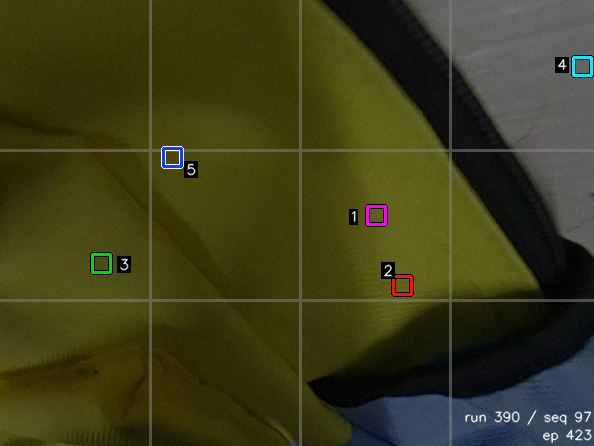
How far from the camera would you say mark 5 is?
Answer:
Around 93 millimeters
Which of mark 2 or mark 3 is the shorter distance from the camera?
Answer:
Mark 3
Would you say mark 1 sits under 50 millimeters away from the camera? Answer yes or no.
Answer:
No
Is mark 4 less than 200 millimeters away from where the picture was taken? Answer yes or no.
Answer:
Yes
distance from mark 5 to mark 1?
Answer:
Around 41 millimeters
